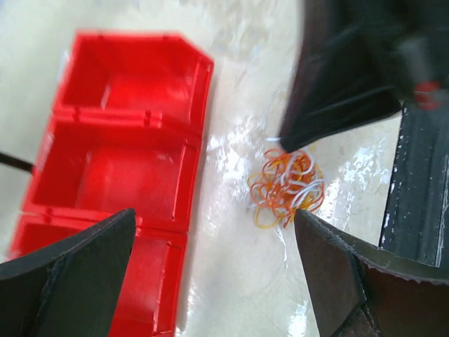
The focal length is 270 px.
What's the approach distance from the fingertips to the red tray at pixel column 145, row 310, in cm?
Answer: Something like 1.3 cm.
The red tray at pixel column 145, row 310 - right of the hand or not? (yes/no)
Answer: no
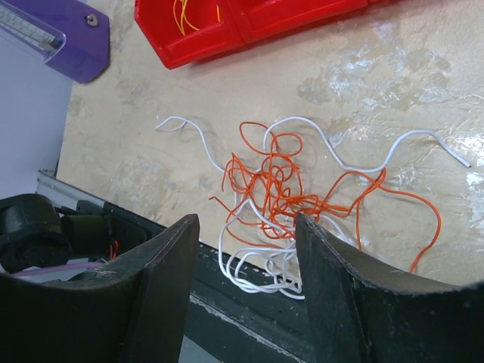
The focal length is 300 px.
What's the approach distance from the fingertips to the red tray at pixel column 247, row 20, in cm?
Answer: Something like 22.2 cm.
